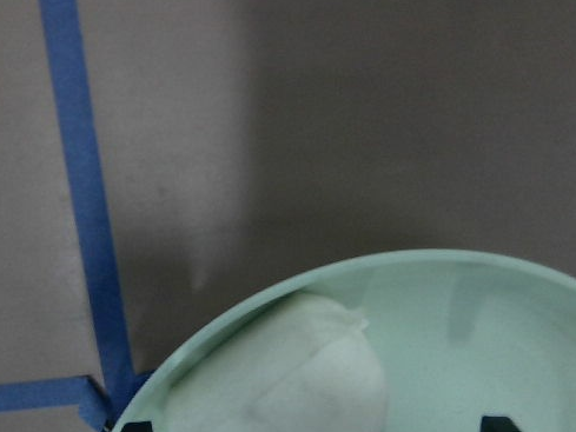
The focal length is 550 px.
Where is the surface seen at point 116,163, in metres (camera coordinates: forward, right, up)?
(0.160, -0.051, 0.016)

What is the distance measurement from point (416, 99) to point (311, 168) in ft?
0.12

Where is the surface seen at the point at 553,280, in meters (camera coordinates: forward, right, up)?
(0.154, 0.074, -0.018)

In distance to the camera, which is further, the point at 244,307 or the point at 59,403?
the point at 59,403

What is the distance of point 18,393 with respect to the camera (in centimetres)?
17.1

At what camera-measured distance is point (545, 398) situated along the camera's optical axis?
0.18m

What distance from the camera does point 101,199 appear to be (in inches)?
6.36

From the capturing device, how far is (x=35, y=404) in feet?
0.56

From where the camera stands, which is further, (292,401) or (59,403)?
(59,403)

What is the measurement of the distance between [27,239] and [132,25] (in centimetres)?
7.0

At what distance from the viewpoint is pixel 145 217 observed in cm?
16.4

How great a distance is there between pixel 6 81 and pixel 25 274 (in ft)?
0.19

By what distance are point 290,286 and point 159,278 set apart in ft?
0.15

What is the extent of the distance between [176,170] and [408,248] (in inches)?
3.02

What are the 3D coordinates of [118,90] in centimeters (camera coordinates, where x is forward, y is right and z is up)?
(15.6, -4.8, 3.6)

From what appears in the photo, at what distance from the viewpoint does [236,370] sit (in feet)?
0.47

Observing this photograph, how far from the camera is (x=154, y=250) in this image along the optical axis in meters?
0.17

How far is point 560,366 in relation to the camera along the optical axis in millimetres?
179

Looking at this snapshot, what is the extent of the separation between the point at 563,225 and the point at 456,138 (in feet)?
0.16

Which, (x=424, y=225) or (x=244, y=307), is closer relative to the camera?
(x=244, y=307)

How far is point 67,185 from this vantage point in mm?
160
